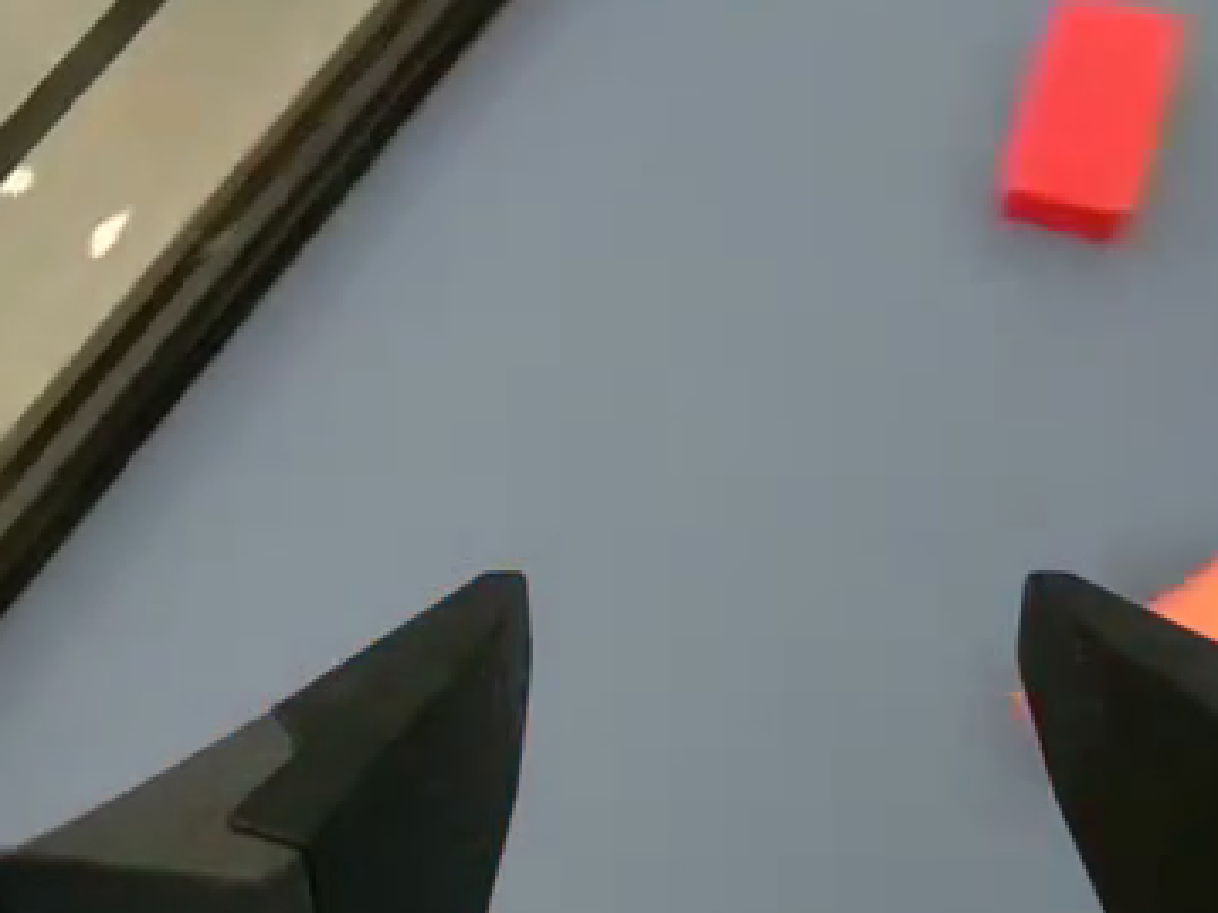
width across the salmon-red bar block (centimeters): 3.3
